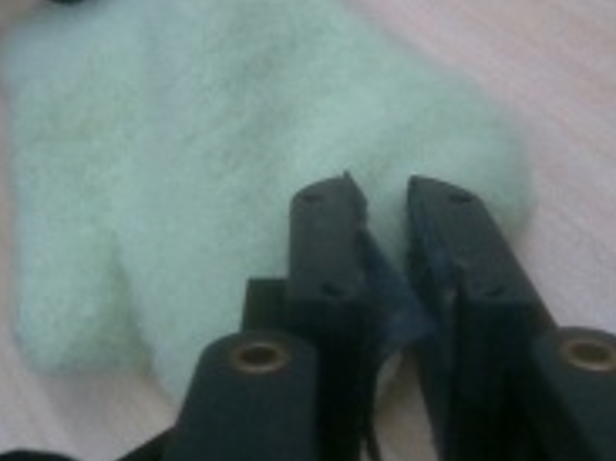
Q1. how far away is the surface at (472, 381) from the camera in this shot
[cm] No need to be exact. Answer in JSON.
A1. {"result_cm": 7}

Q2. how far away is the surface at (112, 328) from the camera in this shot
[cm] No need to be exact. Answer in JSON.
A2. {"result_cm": 10}

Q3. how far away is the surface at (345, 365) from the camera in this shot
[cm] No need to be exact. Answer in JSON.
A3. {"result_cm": 7}

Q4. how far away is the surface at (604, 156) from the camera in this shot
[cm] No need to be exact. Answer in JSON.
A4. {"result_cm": 13}

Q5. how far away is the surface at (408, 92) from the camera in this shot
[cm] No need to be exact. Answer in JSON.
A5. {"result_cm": 11}

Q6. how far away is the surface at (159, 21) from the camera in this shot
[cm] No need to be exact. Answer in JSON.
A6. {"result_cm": 13}

